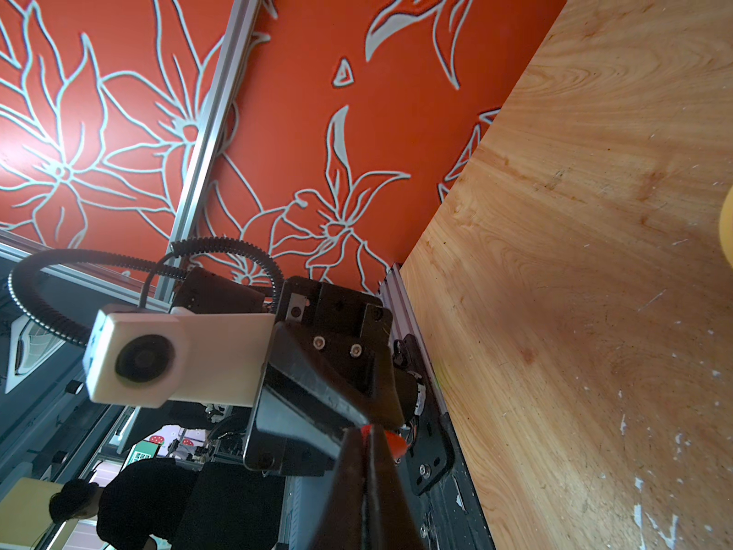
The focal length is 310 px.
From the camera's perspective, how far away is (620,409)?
0.217 metres

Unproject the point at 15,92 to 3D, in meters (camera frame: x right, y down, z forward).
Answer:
(-0.575, -0.278, 0.494)

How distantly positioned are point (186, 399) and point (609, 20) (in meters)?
0.559

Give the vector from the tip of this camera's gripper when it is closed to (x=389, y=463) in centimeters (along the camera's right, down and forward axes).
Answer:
(0.5, -0.5, -1.8)

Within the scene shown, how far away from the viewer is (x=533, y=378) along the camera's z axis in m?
0.285

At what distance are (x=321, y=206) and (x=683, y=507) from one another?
58.6 cm

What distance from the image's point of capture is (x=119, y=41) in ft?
1.557

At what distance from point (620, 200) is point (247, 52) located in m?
0.545

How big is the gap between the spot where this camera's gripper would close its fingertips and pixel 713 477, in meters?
0.208

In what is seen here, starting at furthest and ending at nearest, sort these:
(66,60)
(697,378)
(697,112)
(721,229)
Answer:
(66,60)
(697,112)
(697,378)
(721,229)

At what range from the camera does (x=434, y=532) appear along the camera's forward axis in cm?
32.1

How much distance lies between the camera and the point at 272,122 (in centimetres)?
54.7

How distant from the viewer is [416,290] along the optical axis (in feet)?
1.826

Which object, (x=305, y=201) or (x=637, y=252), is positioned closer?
(x=637, y=252)

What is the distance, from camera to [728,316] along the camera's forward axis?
186 mm

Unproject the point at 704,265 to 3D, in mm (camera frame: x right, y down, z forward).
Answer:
(224, -6, 204)

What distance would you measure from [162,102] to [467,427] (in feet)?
2.131

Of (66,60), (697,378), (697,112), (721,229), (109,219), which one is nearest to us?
(721,229)

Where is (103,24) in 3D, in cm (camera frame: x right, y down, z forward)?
(-40.6, -35.9, 46.4)

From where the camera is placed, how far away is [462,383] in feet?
1.197

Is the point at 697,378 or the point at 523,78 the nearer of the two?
the point at 697,378

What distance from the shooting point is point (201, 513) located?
1.306m

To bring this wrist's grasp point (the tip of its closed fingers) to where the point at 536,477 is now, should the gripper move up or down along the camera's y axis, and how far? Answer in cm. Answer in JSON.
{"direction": "down", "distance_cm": 10.3}

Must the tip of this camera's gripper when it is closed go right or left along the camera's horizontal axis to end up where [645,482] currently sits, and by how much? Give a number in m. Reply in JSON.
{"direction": "right", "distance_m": 0.171}

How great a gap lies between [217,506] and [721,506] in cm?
165.9

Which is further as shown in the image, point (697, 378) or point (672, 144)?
point (672, 144)

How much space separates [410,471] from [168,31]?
691mm
